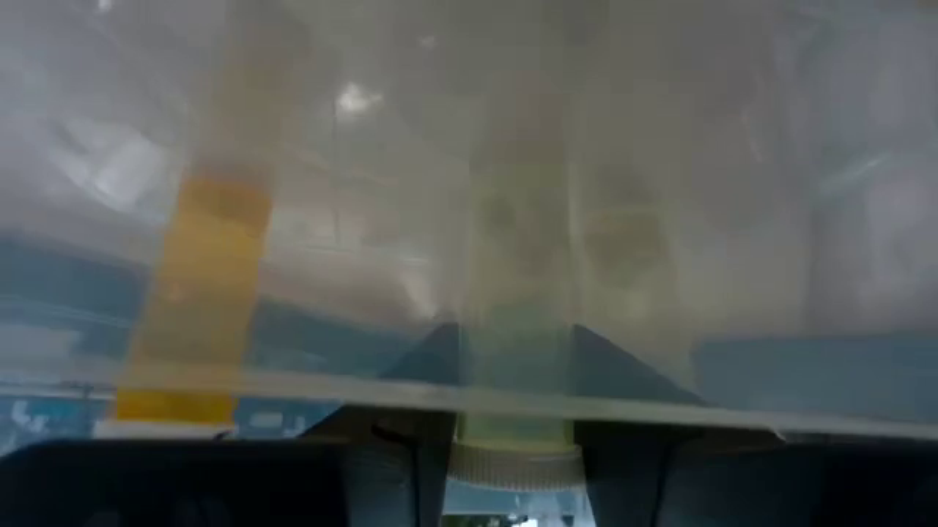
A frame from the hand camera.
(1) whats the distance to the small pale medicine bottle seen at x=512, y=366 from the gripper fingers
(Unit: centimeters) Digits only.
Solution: 1.4
